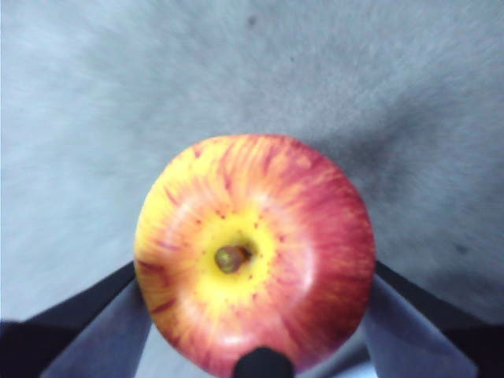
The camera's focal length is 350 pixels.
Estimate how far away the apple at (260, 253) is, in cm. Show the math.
Real span ≈ 6.6 cm
Edges: (134, 262), (373, 246)
Apparent span = √((373 - 134)² + (262 - 246)²) = 240 px
Distance = focal length × real span / apparent span = 350 × 6.6 / 240 = 9.6 cm
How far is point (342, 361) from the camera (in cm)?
15.8
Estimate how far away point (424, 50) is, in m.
0.159
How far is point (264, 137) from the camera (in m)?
0.099
